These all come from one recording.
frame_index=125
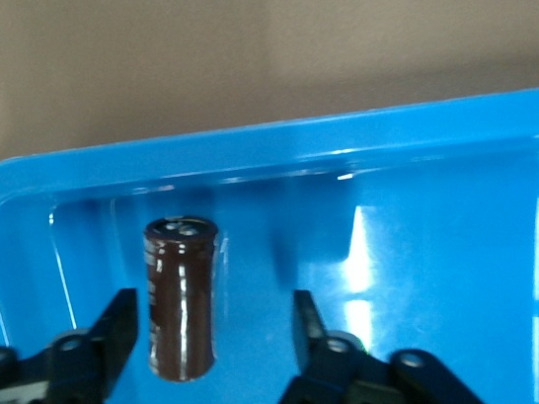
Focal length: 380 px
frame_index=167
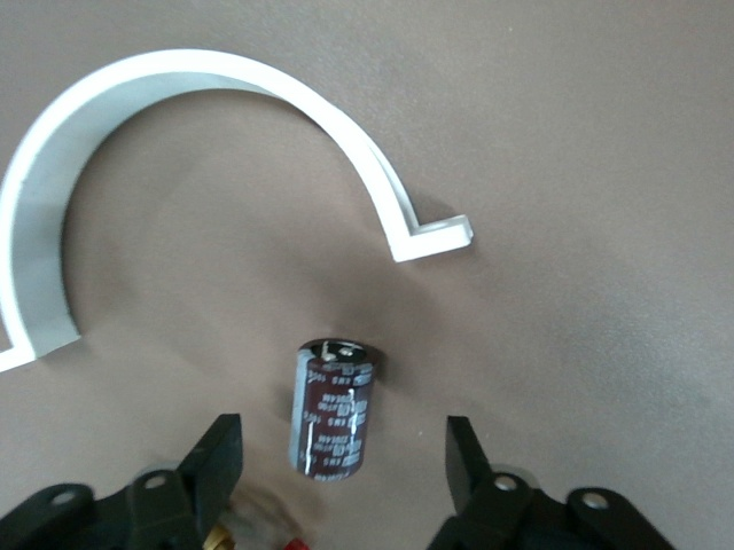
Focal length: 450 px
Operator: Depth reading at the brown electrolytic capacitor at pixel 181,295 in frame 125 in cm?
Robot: 15 cm
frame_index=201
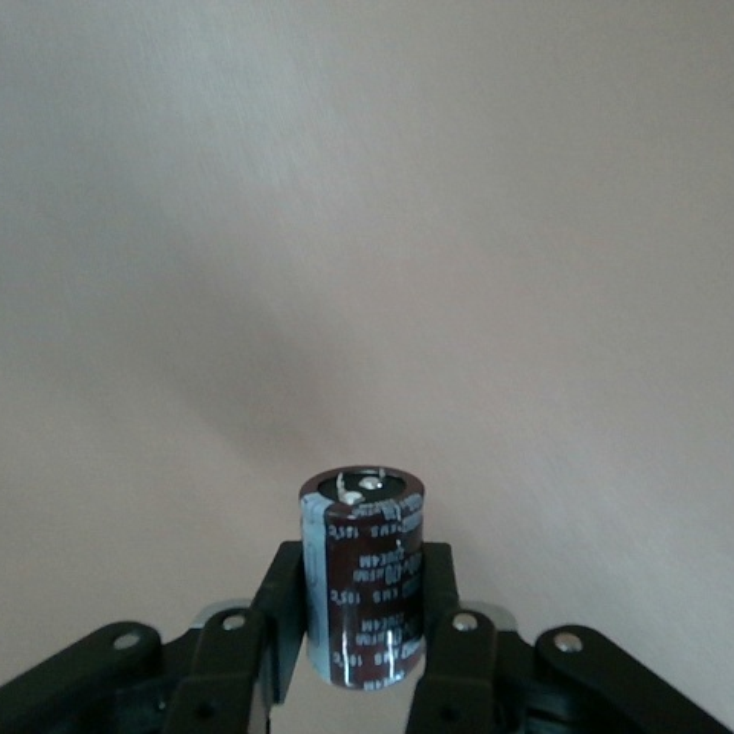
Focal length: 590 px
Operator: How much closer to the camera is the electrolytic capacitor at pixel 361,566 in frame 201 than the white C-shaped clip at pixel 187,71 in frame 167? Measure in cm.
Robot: 2 cm
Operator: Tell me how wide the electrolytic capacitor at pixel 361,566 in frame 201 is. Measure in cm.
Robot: 3 cm
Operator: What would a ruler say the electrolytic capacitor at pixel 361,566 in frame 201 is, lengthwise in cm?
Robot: 5 cm
